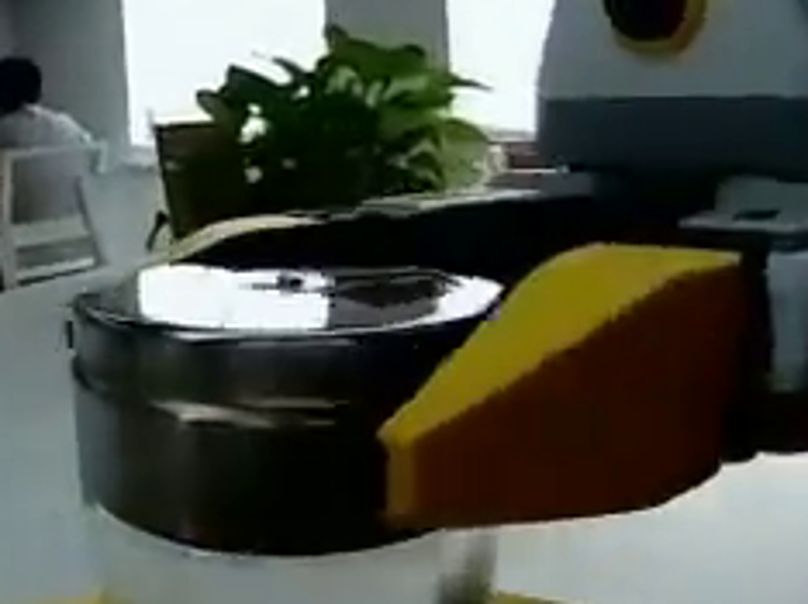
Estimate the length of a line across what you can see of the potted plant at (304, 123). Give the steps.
Physical size ≈ 39.4 cm
Endpoints: (189, 142), (462, 97)
Size in the image = √((462 - 189)² + (142 - 97)²) = 277 px
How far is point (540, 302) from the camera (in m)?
0.065
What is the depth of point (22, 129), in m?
2.713
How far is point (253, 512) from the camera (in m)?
0.070
